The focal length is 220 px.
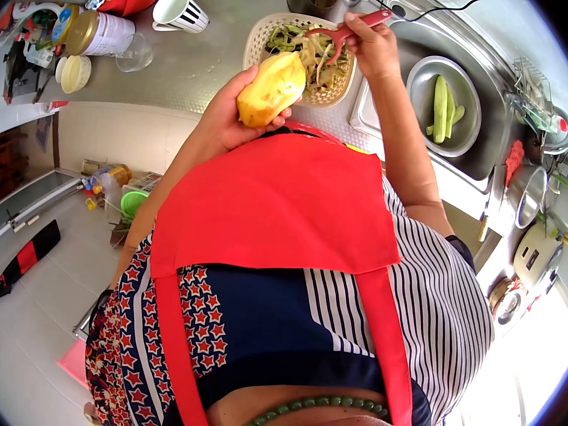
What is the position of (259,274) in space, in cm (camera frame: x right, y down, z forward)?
(-1.6, 4.0, 13.8)

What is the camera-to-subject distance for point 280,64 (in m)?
0.213

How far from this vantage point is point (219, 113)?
0.244 m

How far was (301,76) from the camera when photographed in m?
0.231

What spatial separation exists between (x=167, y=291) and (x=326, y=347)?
0.115 metres

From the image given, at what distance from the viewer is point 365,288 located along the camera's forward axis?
130 mm

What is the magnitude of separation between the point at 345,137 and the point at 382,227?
1.243 feet

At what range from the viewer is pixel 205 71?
415 mm

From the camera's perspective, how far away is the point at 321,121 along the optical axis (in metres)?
0.462

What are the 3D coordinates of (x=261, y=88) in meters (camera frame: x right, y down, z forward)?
(-0.025, -0.145, 0.224)

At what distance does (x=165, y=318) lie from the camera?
0.124m

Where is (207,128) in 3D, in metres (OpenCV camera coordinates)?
(-0.096, -0.108, 0.250)

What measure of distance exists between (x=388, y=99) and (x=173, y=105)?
49.0 cm

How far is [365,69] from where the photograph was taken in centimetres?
25.2

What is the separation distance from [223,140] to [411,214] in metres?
0.278

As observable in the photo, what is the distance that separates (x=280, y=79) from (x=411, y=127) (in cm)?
20.0

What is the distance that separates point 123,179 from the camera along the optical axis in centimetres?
135.4

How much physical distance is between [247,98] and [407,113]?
224 millimetres
